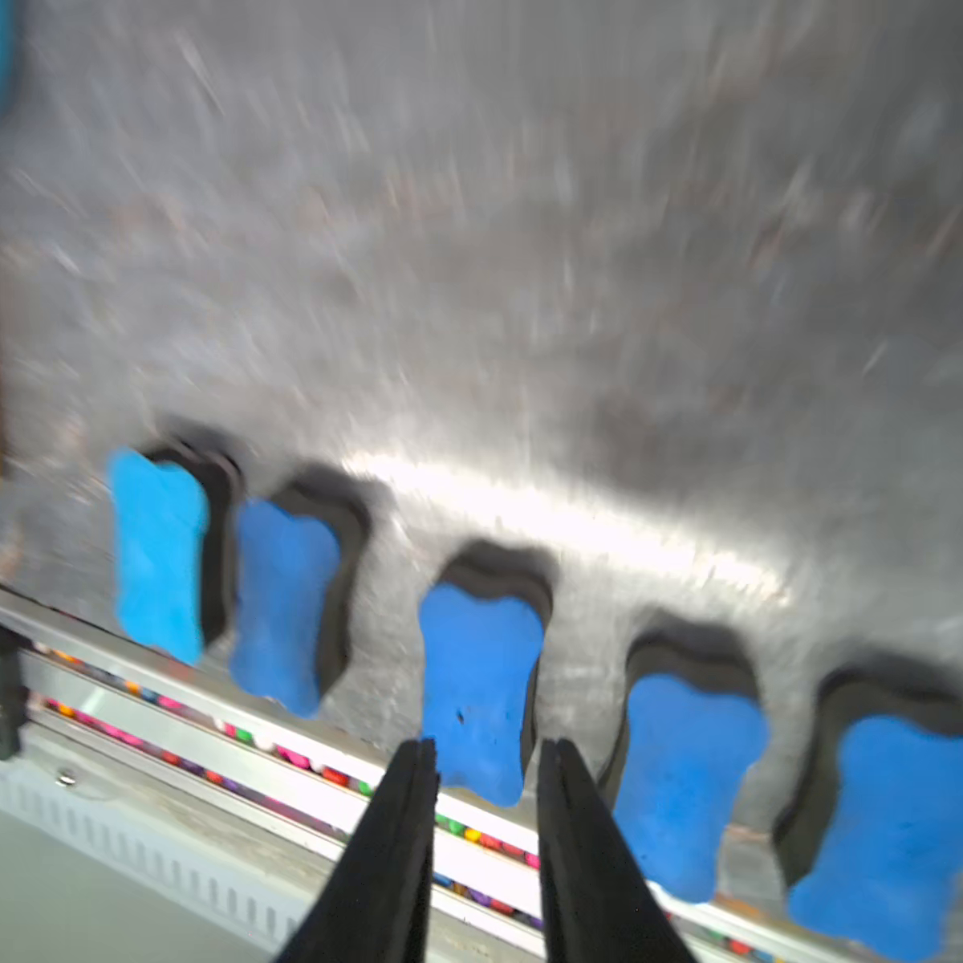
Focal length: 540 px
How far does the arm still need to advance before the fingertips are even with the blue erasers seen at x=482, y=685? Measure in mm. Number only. 56
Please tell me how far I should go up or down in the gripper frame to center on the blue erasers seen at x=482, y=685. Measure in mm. down by 40
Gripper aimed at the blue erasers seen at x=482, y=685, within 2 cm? no
